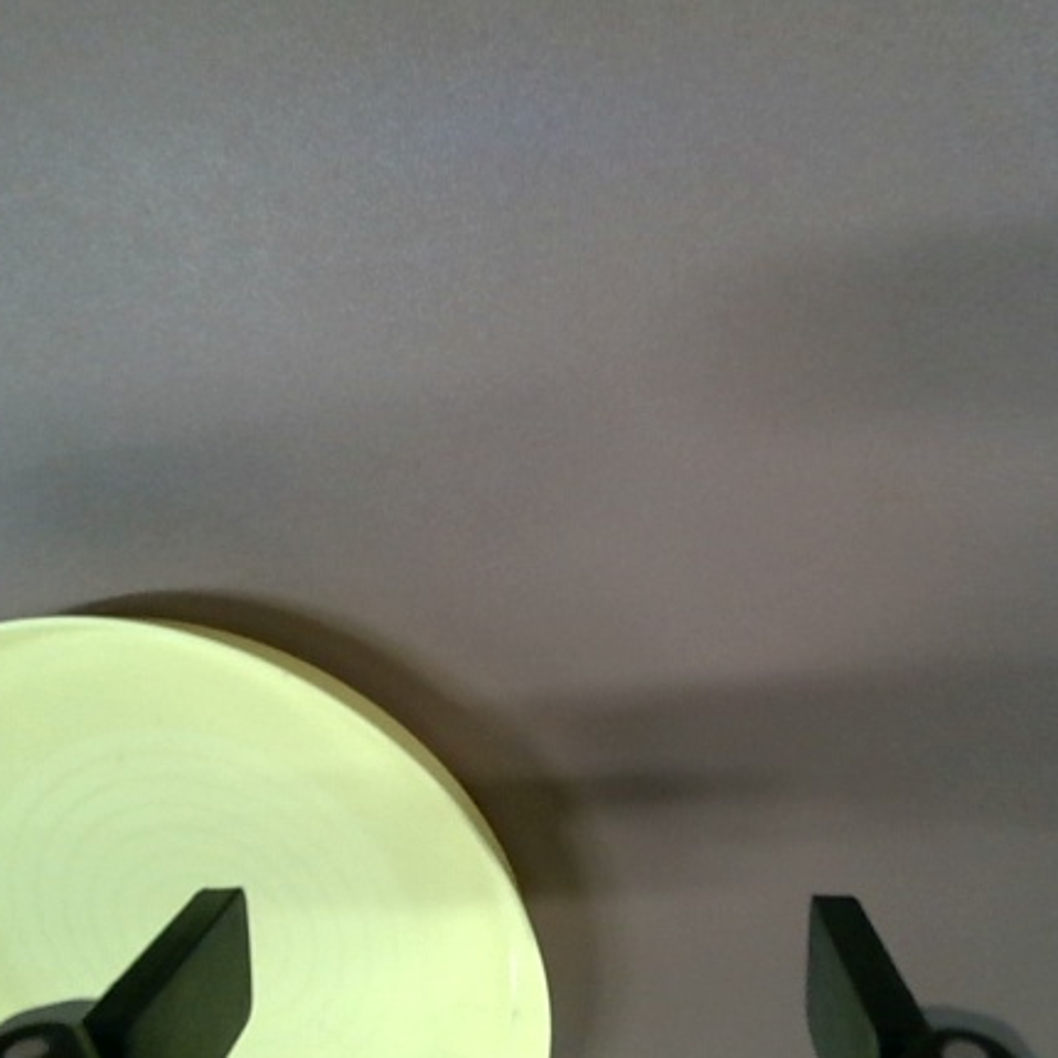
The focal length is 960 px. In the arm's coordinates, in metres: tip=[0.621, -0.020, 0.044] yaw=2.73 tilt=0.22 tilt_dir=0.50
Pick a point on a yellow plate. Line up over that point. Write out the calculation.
Yellow plate: pixel (129, 813)
Spot straight below the gripper: (579, 785)
Gap right in the picture ≈ -0.107 m
Gap up in the picture ≈ -0.013 m
Picture right, in the arm's axes = (cos(yaw), sin(yaw)) = (cos(2.73), sin(2.73)) = (-0.916, 0.400)
Picture up, in the arm's axes = (-sin(yaw), cos(yaw)) = (-0.400, -0.916)
Move = gap right * picture right + gap up * picture up = -0.107 * (-0.916, 0.400) + (-0.013) * (-0.400, -0.916) = (0.103, -0.031) m
Goal = tip + move = (0.621, -0.020) + (0.103, -0.031) = (0.724, -0.051) m
Distance to move = sqrt(0.103^2 + (-0.031)^2) = 0.108 m
Already lined up (within 0.02 m)? 0.108 >= 0.02, so no
